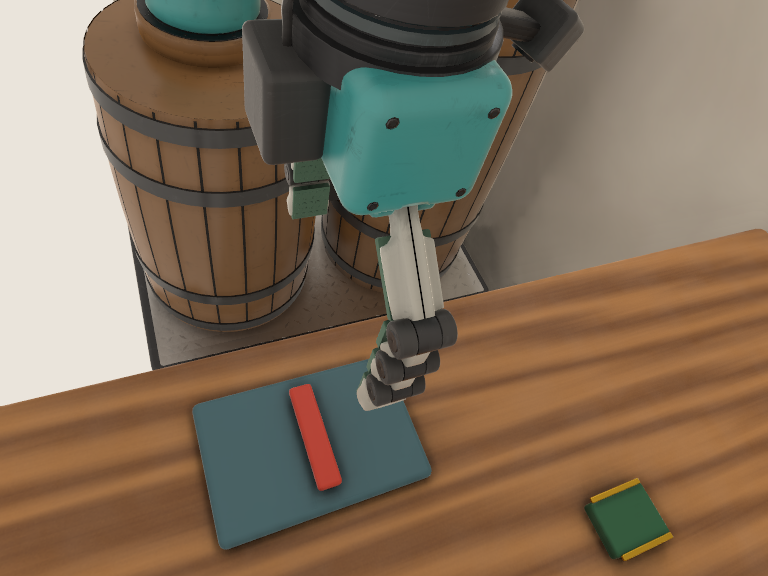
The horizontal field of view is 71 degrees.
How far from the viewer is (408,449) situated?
0.463 metres

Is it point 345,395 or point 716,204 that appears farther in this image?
point 716,204

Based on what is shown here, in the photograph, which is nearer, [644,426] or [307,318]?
[644,426]

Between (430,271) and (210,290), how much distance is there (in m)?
0.913

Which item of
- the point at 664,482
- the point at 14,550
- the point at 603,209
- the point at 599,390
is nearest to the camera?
the point at 14,550

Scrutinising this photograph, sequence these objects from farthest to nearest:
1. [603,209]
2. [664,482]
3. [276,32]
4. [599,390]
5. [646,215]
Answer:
[603,209] > [646,215] > [599,390] > [664,482] > [276,32]

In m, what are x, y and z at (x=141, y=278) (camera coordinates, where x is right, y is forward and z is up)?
(-0.560, 1.234, 0.022)

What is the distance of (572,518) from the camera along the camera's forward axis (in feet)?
1.533

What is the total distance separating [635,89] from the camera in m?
0.983

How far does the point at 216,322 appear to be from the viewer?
45.42 inches

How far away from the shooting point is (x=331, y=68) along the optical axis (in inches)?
6.11

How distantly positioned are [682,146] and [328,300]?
0.796m

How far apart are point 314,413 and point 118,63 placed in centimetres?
61.8

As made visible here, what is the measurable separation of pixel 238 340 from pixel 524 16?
1076mm

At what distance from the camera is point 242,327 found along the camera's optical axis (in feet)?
3.887

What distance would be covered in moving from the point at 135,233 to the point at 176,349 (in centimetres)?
28.2

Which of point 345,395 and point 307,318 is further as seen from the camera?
point 307,318

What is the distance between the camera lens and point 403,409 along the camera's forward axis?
48.4cm

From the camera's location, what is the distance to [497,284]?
5.055 ft

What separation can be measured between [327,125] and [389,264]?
5.4cm

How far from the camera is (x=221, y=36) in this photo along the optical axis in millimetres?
776

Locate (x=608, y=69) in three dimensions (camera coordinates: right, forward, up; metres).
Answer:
(0.433, 1.030, 0.421)

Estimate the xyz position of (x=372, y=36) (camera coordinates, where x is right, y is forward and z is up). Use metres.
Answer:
(-0.003, 0.148, 0.070)
